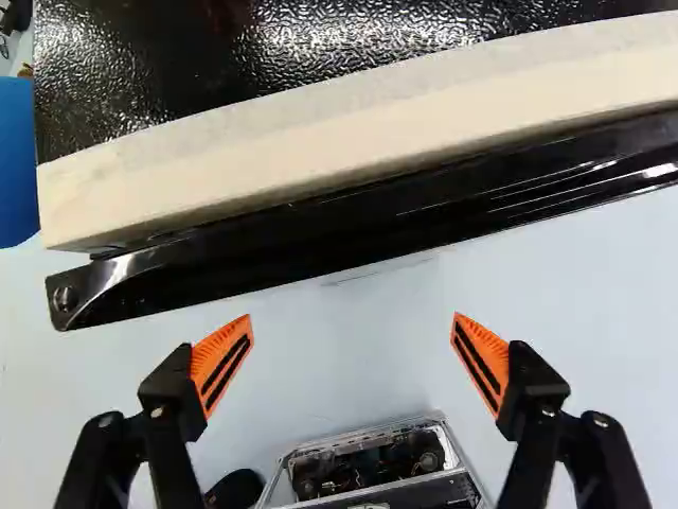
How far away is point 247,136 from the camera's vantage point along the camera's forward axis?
0.133m

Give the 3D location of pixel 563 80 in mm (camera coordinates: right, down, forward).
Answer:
(110, -95, 126)

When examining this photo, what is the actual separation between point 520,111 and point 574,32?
0.186 feet

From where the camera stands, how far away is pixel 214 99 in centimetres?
14.0

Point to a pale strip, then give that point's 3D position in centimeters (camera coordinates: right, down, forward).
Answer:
[361,132], at (0.6, -6.8, 13.0)

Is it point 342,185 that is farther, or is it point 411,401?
point 411,401

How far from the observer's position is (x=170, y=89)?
0.142 metres

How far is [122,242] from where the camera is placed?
0.148 m

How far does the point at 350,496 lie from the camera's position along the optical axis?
582 mm

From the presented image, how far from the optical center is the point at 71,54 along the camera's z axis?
0.480ft

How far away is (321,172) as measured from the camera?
5.16 inches

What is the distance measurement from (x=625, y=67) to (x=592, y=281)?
105.3 cm

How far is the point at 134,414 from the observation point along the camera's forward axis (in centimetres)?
92.2

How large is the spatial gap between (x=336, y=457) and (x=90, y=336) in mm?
1029

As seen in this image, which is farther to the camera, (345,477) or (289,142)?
(345,477)

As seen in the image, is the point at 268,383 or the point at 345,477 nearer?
the point at 345,477

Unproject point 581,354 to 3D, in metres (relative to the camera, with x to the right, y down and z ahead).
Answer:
(0.808, 0.313, 0.865)

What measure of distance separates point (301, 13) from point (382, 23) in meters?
0.047
